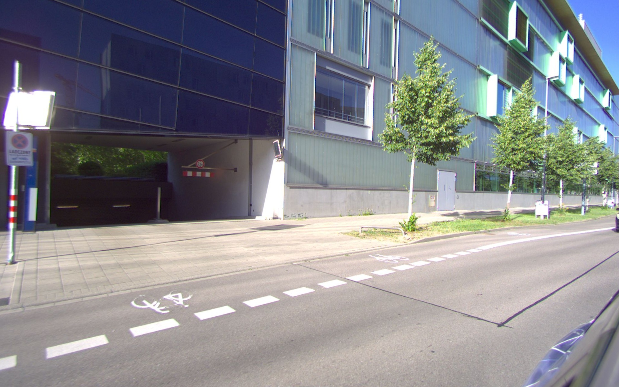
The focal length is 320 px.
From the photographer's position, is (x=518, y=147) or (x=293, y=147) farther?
(x=518, y=147)

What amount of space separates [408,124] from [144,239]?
31.5ft

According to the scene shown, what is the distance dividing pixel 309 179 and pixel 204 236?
6502 mm

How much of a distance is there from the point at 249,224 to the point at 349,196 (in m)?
6.28

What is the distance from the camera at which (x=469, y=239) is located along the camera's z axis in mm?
10729

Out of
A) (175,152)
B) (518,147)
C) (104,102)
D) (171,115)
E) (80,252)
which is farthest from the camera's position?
(175,152)

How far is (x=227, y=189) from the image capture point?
55.6 feet

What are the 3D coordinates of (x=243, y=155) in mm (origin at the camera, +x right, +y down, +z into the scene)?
(-2980, -1593, 15547)

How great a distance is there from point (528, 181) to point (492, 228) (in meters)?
35.9

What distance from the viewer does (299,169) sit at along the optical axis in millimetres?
14069

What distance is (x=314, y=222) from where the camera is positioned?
504 inches

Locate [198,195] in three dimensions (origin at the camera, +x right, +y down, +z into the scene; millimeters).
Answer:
(-6764, 335, 20246)

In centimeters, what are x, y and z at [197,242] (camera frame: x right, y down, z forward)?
(-275, 129, 814)

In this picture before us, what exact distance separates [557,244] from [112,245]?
1272 centimetres

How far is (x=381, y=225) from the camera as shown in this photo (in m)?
12.9

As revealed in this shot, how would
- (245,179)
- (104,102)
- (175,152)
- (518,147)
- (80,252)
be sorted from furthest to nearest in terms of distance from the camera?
(175,152) → (518,147) → (245,179) → (104,102) → (80,252)

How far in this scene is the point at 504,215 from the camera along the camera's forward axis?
64.0 feet

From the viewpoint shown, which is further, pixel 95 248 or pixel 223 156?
pixel 223 156

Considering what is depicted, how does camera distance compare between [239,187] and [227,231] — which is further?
[239,187]

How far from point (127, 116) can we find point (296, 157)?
6.57 meters

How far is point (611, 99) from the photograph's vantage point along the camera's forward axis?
6188cm

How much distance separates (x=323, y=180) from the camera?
1484 centimetres

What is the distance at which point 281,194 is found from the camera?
13.5 m
